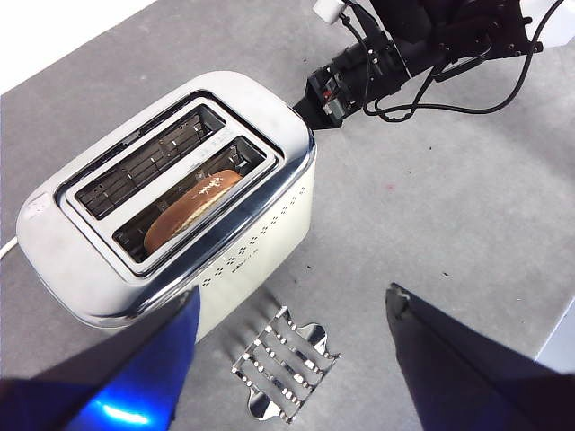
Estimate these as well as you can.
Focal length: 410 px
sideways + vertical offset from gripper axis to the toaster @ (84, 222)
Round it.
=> left 17 centimeters, down 5 centimeters
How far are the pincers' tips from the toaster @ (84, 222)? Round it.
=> 26 centimeters
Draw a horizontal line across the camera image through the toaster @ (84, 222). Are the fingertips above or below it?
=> below
